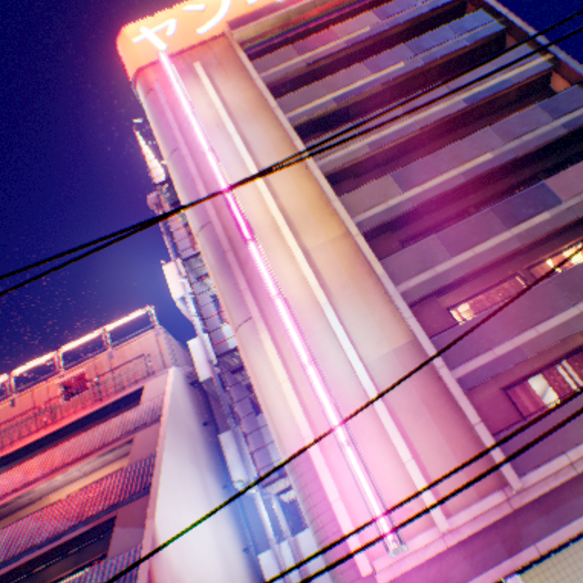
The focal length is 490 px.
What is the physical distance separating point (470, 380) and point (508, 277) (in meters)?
4.68

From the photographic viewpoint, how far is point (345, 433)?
36.1 ft

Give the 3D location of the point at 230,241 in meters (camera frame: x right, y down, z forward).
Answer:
(-1.96, -1.72, 17.45)

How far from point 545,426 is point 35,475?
56.8ft

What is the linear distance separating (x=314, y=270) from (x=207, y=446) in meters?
9.20

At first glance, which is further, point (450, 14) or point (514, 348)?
point (450, 14)

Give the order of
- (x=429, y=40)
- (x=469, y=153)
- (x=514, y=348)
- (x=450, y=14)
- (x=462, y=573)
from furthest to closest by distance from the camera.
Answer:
1. (x=450, y=14)
2. (x=429, y=40)
3. (x=469, y=153)
4. (x=514, y=348)
5. (x=462, y=573)

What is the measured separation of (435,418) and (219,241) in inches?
365

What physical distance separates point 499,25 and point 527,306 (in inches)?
529

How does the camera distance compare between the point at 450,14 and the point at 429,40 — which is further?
the point at 450,14

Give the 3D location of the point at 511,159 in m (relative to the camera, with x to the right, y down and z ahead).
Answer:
(7.50, -4.46, 15.85)

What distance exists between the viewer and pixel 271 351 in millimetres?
14287

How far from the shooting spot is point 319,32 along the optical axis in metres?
24.3

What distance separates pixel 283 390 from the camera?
13.5 m

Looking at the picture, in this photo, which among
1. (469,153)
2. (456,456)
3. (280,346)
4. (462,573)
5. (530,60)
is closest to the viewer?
(462,573)

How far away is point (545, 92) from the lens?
744 inches

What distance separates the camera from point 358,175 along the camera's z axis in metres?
19.1

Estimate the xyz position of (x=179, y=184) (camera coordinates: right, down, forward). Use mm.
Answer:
(-4133, -4117, 20026)

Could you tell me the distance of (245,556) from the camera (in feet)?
59.0

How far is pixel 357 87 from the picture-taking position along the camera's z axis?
19825mm

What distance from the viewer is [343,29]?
2218cm

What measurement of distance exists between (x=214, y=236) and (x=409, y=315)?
766 centimetres

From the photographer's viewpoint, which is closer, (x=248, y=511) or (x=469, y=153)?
(x=469, y=153)
